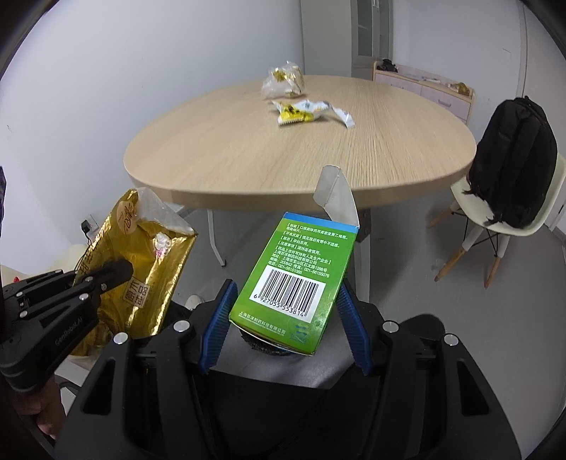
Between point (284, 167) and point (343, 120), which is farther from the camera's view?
point (343, 120)

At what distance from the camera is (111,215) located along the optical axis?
0.451 feet

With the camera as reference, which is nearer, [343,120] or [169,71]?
[343,120]

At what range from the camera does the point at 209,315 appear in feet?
0.275

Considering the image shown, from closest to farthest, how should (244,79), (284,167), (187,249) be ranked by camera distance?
(187,249)
(284,167)
(244,79)

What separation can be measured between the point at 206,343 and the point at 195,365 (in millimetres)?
11

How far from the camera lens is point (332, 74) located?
116.7 cm

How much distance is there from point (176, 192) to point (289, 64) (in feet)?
1.254

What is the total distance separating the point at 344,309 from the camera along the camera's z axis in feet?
0.323

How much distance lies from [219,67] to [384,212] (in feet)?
4.164

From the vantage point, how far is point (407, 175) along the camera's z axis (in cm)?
18.9

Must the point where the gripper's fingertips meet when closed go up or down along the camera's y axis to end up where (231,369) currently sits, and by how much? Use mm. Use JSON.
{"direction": "down", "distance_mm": 497}

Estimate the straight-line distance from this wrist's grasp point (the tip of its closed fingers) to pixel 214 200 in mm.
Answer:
119

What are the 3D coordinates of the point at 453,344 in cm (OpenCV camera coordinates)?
(6.2, 4.2, 5.5)

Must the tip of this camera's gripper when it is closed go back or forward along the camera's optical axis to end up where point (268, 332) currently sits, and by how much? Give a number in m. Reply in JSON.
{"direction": "back", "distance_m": 0.035}

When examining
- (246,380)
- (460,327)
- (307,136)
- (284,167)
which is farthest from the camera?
(460,327)

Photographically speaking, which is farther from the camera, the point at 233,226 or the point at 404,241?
the point at 233,226

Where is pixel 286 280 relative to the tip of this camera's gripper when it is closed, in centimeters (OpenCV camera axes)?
(-0.2, -1.1, -2.0)

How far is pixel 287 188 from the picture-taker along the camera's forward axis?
0.183m

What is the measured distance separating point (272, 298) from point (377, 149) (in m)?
0.212

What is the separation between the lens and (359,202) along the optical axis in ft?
0.623

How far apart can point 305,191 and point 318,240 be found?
7.2 cm

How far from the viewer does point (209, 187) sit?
0.644 ft

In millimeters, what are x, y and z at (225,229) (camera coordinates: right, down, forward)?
(-355, -10, 1200)

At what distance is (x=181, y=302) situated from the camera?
0.903 meters

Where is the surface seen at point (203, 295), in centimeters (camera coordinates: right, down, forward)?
(-39.2, 29.9, 92.7)

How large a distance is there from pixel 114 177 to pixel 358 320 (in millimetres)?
1204
